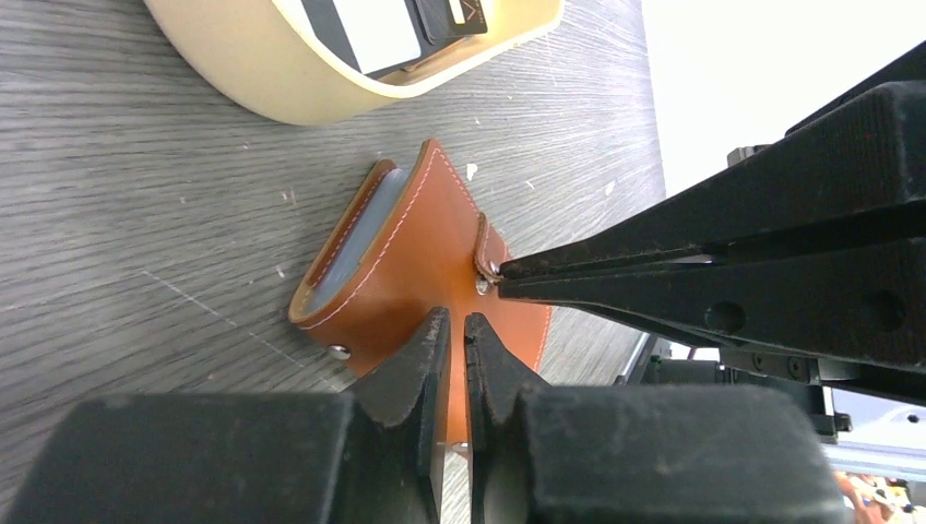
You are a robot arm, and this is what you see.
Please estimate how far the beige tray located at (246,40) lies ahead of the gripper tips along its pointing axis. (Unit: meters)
It's 0.015 m.
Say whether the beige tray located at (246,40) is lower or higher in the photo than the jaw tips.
The beige tray located at (246,40) is higher in the photo.
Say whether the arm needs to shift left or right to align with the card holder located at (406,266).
Left, that's it.
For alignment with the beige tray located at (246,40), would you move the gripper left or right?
Left, as far as I can tell.
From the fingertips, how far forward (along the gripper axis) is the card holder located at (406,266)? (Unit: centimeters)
Roughly 0.6 cm.
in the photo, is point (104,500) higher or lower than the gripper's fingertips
In the photo, point (104,500) appears lower than the gripper's fingertips.
